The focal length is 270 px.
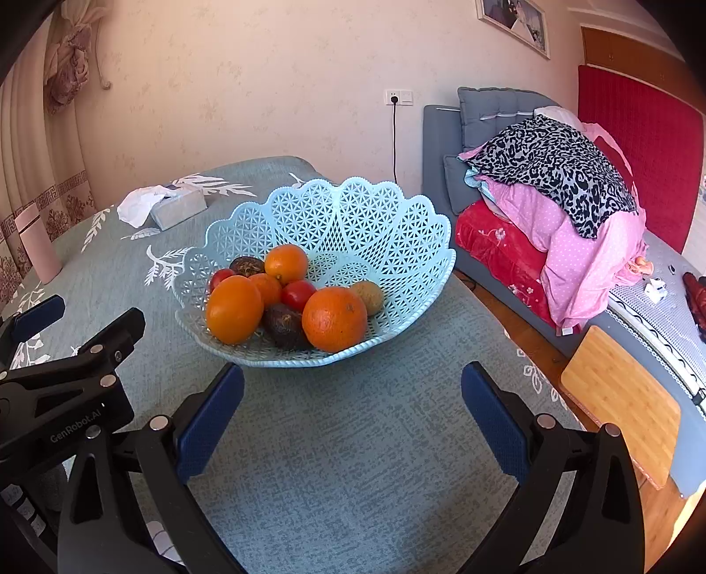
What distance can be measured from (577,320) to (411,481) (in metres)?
1.069

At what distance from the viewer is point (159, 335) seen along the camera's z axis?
19.9cm

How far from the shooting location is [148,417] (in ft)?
0.446

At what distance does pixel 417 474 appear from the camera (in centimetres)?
10.9

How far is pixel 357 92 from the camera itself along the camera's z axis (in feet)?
3.488

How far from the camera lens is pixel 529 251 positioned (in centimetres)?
99.3

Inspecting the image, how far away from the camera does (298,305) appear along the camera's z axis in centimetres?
19.3

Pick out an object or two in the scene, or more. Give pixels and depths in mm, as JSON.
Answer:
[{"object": "dark fruit", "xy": [285, 326], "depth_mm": 163}]

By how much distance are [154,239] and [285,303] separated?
0.305 m

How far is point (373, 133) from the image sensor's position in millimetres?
1221

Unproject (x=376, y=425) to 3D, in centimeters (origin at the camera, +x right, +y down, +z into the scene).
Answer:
(1.5, 7.4, 13.5)

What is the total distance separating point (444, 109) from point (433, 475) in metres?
1.610

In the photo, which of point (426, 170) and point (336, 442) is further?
point (426, 170)

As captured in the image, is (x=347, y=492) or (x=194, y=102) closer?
(x=347, y=492)

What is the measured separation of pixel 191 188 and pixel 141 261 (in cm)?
15.7

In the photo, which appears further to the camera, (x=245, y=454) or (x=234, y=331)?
(x=234, y=331)

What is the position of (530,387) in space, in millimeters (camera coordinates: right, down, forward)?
(127, 69, 151)

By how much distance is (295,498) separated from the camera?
4.13 inches
